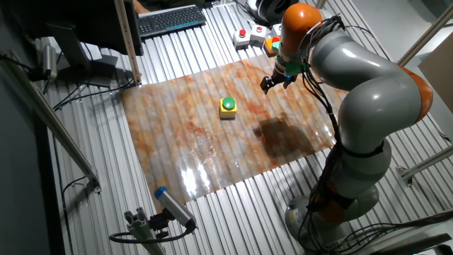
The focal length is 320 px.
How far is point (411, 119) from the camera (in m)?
0.717
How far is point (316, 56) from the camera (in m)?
0.883
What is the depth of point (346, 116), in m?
0.738
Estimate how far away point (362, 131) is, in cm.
72.5
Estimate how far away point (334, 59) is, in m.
0.834
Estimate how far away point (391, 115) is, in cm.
69.9
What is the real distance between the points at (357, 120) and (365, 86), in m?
0.083
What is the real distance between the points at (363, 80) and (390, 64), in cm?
7.0
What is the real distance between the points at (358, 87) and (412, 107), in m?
0.119
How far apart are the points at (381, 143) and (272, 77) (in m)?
0.561
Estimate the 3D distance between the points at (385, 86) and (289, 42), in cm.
38.8
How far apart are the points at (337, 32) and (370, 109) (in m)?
0.292
